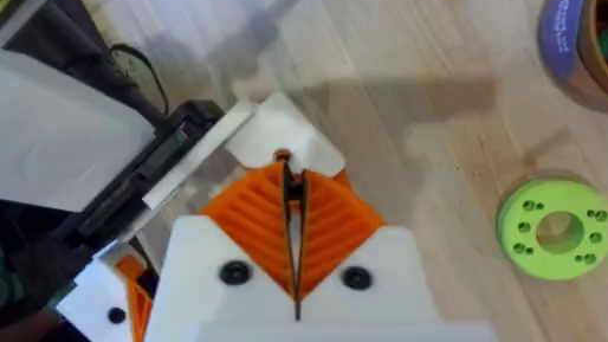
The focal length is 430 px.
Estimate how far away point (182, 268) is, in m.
0.131
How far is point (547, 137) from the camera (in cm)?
37.1
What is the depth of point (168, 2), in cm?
39.4
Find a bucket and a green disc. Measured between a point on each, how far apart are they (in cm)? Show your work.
Bucket: at (569, 40), depth ≈ 29.6 cm
Green disc: at (563, 259), depth ≈ 36.6 cm
Offset across the image ≈ 17.1 cm
Depth offset = 36.6 − 29.6 = 7.0 cm
Distance = √(offset across the image² + depth offset²) = √(17.1² + 7.0²) = 18.5 cm
